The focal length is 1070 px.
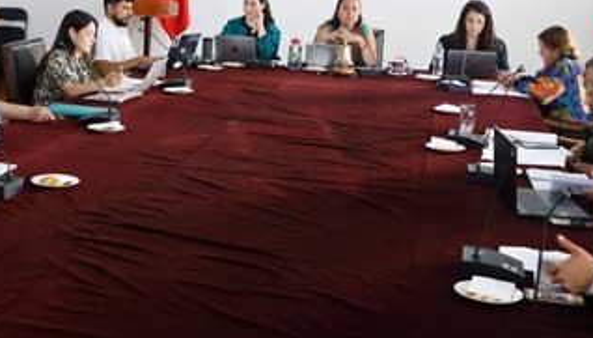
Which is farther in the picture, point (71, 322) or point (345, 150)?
point (345, 150)

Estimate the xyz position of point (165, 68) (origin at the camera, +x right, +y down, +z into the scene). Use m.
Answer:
(-0.70, -0.54, 5.73)

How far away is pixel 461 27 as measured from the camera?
6.99 metres

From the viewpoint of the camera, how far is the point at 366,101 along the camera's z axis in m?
5.33

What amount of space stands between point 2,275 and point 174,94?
3.04 metres

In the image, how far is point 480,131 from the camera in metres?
4.75

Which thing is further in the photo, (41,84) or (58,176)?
(41,84)

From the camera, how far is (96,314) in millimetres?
2013

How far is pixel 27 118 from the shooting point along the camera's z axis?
13.5 ft

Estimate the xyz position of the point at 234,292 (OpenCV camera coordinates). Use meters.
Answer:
(-0.13, 0.25, 2.22)

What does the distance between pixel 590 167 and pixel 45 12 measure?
20.5ft

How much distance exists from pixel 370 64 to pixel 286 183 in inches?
156

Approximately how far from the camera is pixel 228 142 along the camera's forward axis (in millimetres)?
3965

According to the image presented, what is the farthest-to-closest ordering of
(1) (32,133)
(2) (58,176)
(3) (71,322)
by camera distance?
1. (1) (32,133)
2. (2) (58,176)
3. (3) (71,322)

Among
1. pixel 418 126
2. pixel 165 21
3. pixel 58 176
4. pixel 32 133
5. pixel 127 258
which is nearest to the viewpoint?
pixel 127 258

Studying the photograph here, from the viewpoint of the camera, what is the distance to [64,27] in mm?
5038

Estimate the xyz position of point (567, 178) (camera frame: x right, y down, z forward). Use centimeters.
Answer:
(87, 3, 359)

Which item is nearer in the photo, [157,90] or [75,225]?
[75,225]

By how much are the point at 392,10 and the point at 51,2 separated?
114 inches

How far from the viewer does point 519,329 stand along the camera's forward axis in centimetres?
210

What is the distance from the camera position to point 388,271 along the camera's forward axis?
246 cm

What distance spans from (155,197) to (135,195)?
0.06 m

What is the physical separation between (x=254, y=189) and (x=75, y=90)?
6.32 ft
